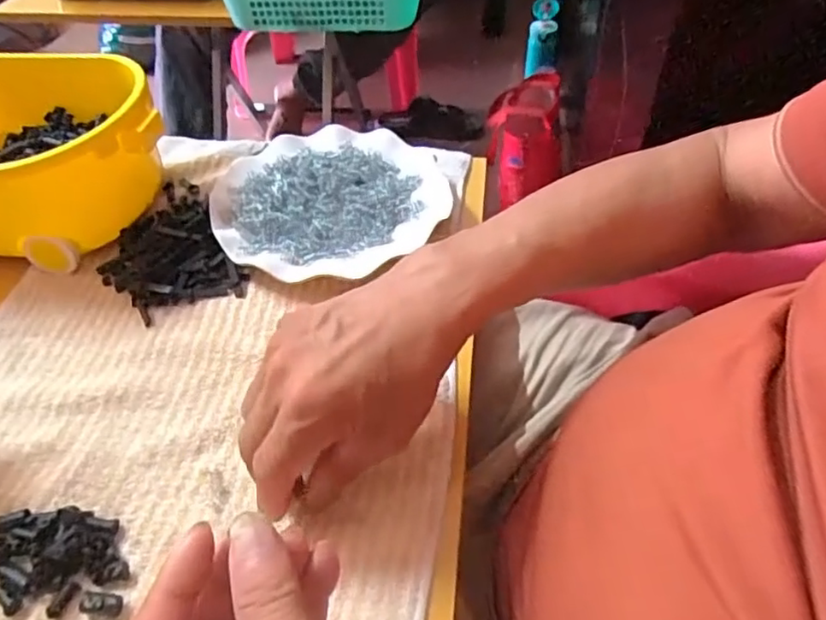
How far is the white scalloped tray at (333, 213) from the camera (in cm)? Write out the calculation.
Edges: (213, 231), (451, 179)
True size ~ 19.7 cm
Apparent size = sqrt((451 - 213)**2 + (231 - 179)**2) = 244 px
Focal length ~ 620 px
Depth = focal length * true size / apparent size = 620 * 19.7 / 244 = 50.1 cm
